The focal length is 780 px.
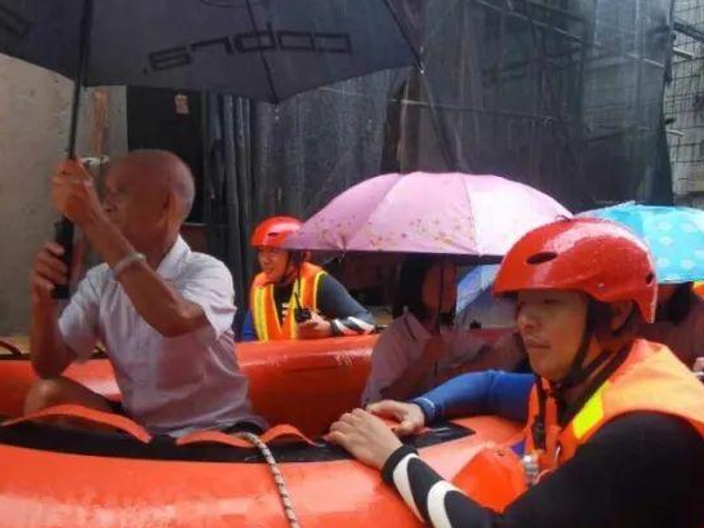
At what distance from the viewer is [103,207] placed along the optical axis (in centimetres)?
247

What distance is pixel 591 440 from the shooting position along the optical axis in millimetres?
1487

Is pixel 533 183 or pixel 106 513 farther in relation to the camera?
pixel 533 183

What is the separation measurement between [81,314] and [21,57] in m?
0.88

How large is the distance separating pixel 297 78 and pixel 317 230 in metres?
0.64

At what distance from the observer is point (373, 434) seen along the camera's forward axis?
203 cm

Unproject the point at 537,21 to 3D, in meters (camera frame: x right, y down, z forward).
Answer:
(1.74, -2.24, 7.50)

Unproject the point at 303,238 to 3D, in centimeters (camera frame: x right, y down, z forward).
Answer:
(-19, -10, 321)

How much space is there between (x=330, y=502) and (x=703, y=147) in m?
11.7

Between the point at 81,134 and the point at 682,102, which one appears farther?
the point at 682,102

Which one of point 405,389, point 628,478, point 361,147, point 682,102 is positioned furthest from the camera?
point 682,102

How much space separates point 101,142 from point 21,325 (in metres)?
1.68

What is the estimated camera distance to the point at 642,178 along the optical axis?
347 inches

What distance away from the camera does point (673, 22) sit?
9.95m

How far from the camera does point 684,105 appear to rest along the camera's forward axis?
39.7 ft

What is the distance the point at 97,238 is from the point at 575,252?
4.08ft

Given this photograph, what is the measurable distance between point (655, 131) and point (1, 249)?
271 inches

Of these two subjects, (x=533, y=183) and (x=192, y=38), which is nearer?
(x=192, y=38)

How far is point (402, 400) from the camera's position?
287cm

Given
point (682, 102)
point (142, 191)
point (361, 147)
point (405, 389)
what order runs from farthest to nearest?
point (682, 102) > point (361, 147) > point (405, 389) > point (142, 191)

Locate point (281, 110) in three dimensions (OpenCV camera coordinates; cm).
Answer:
(-53, -116, 630)

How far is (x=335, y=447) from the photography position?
2110 mm

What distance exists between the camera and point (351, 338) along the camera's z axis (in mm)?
3887
